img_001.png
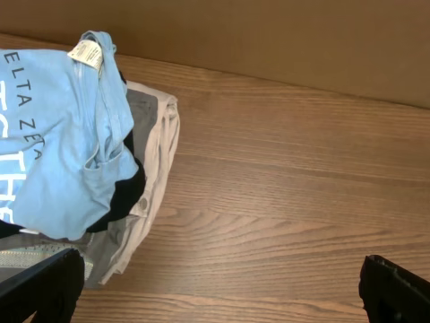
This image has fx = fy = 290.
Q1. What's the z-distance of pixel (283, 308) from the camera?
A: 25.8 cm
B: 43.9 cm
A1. B: 43.9 cm

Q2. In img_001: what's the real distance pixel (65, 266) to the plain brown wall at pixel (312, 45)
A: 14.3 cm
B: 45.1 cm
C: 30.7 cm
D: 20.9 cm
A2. B: 45.1 cm

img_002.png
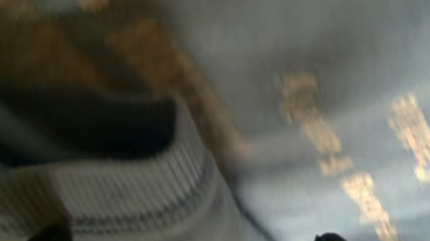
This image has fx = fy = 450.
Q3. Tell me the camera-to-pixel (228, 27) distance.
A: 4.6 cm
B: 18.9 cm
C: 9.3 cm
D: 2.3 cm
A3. C: 9.3 cm

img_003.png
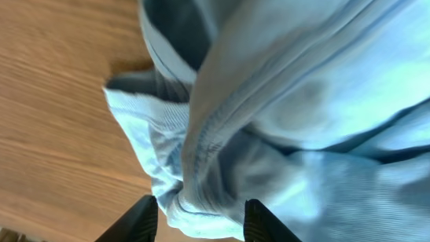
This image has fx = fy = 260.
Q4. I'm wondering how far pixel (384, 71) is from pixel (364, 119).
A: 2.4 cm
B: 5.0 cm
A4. A: 2.4 cm

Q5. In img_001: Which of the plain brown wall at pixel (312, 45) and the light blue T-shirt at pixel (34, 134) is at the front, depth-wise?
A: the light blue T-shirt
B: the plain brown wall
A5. A: the light blue T-shirt

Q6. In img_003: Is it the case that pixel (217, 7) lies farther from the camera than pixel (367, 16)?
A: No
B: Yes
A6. B: Yes

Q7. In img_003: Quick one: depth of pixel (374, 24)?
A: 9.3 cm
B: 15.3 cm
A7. A: 9.3 cm

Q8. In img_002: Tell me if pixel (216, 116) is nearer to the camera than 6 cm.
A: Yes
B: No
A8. B: No

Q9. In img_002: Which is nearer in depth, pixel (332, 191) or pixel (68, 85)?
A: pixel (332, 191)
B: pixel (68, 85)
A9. B: pixel (68, 85)

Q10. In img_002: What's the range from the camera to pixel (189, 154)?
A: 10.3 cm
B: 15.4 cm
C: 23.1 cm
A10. A: 10.3 cm

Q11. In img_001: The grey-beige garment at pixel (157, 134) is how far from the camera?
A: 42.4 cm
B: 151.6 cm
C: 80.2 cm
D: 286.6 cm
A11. A: 42.4 cm

